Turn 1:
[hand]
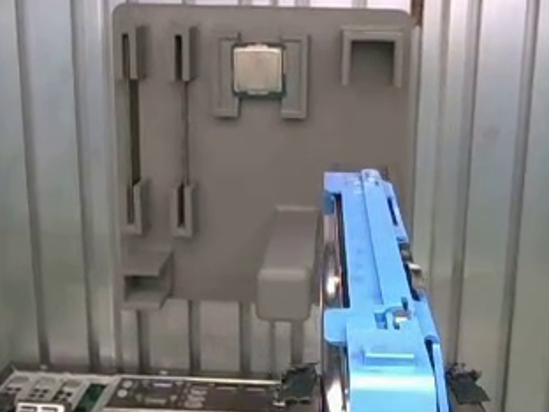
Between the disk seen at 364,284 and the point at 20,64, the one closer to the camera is the disk seen at 364,284.
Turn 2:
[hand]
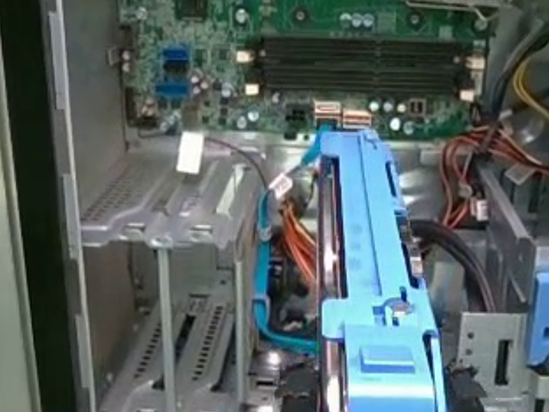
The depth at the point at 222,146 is 48.8 cm.
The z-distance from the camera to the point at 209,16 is 45.3 cm.
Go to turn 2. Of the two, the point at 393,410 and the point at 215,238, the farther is the point at 215,238.
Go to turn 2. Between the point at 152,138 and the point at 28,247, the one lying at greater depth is the point at 152,138.
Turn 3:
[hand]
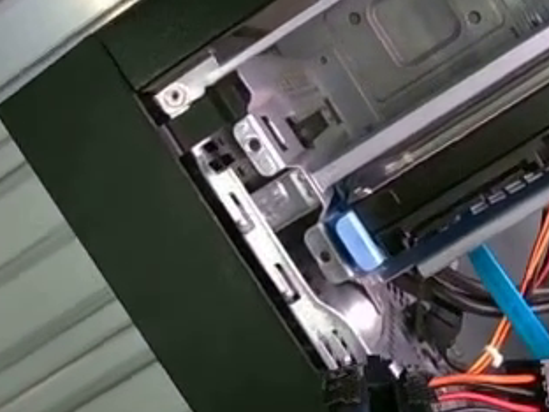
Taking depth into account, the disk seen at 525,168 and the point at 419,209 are 3.1 cm apart.
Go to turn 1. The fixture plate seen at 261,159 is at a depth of 49.8 cm.
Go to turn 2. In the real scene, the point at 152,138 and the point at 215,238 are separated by 15.8 cm, point to point.
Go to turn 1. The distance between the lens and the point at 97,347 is 56.8 cm.
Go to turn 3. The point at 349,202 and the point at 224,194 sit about 3.7 cm from each other.
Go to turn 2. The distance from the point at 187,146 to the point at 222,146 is 5.5 cm.
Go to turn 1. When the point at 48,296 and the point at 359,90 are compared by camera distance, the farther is the point at 48,296.
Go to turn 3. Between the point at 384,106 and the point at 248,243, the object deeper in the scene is the point at 384,106.
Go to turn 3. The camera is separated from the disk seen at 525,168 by 18.6 cm.
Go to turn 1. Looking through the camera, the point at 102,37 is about 49.0 cm away.
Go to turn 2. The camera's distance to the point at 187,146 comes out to 43.5 cm.
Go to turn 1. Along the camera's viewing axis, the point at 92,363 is 57.2 cm out.
